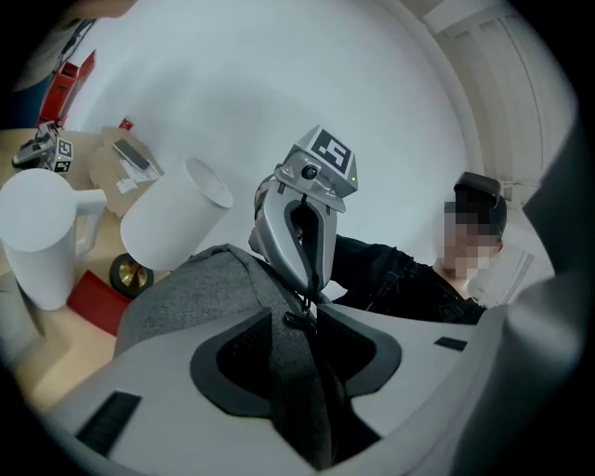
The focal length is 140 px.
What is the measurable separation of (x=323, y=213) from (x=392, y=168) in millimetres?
701

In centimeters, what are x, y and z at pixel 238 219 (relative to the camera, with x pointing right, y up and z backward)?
(-24.1, 6.0, -57.8)

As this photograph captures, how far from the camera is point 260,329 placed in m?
0.087

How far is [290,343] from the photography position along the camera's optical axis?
3.36 inches

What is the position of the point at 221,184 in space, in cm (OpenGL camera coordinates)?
(-15.0, 10.2, -26.2)

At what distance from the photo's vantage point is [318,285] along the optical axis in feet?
0.358

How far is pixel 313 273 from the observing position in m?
0.115

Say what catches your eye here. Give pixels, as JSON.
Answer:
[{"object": "bag", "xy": [195, 288]}]

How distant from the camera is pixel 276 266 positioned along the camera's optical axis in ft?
0.380

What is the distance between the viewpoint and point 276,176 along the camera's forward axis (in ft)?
0.462

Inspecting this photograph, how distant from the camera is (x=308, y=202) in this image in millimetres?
148

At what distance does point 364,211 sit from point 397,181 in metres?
0.250

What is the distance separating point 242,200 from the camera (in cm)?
55.2

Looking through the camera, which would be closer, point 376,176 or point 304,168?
point 304,168

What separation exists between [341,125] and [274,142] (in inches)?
11.56

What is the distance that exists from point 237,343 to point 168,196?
0.661ft

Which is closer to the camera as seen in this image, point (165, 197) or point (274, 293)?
point (274, 293)

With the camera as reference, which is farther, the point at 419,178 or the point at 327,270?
the point at 419,178
